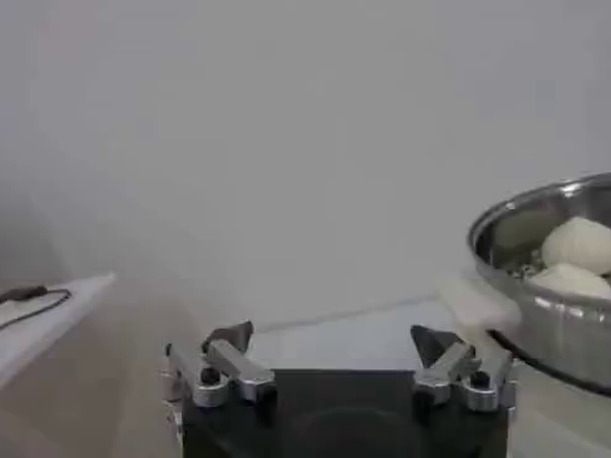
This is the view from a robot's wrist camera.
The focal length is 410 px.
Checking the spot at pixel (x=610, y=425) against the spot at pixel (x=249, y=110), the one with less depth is the spot at pixel (x=610, y=425).
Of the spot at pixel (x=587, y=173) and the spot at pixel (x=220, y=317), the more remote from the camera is the spot at pixel (x=220, y=317).
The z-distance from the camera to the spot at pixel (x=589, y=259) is 40 centimetres.
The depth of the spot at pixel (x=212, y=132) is 69 centimetres.
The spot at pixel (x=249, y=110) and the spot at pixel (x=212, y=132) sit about 8 centimetres from each other.
